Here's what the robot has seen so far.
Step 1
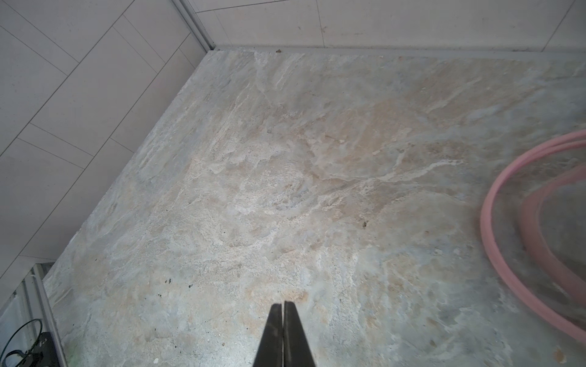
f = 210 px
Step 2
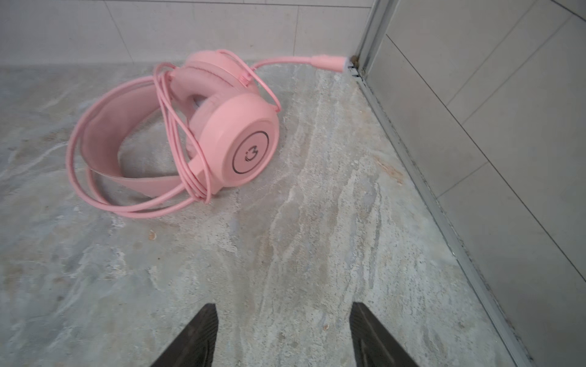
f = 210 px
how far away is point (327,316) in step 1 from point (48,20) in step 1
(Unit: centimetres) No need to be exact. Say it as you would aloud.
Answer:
seventy-two centimetres
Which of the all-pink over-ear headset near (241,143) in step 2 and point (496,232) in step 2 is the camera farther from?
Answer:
point (496,232) in step 2
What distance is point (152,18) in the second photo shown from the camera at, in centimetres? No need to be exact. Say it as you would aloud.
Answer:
thirty-five centimetres
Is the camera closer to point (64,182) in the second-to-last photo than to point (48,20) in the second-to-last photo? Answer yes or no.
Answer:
no
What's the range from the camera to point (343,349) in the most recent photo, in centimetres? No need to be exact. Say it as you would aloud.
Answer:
nineteen centimetres
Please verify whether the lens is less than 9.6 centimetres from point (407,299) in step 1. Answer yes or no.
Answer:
no
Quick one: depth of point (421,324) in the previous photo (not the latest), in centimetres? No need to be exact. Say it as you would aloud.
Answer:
twenty-one centimetres
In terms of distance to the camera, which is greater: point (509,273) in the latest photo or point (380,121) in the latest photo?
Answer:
point (380,121) in the latest photo
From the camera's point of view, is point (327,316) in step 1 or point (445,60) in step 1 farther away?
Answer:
point (445,60) in step 1
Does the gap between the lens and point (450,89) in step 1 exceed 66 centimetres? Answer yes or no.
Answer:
no
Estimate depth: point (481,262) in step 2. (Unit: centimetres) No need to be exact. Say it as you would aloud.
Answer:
twenty-eight centimetres
